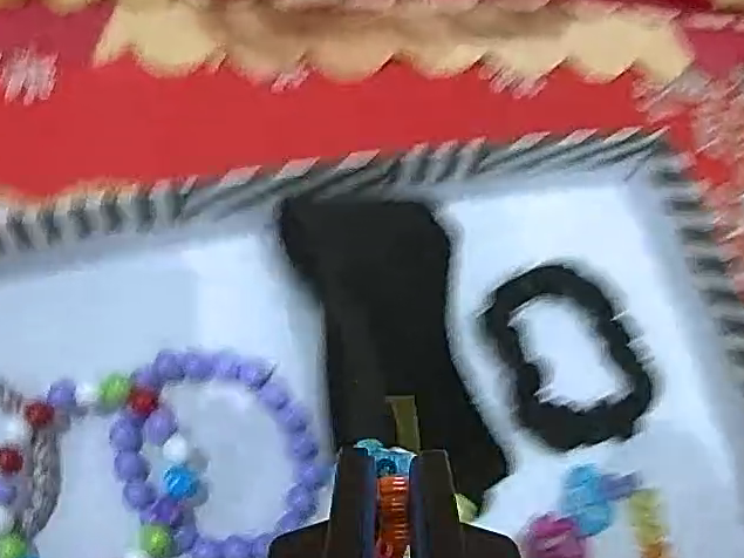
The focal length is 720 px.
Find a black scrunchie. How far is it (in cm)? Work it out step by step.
Position in the image: (567, 428)
Edge pixels: (526, 272), (604, 441)
Size in pixels = √((604 − 526)² + (441 − 272)²) = 186 px
Real size ≈ 6.5 cm
Distance = focal length × real size / size in pixels = 720 × 6.5 / 186 = 25.2 cm
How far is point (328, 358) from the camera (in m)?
0.211
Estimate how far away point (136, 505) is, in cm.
20.2
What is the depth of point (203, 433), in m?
0.217
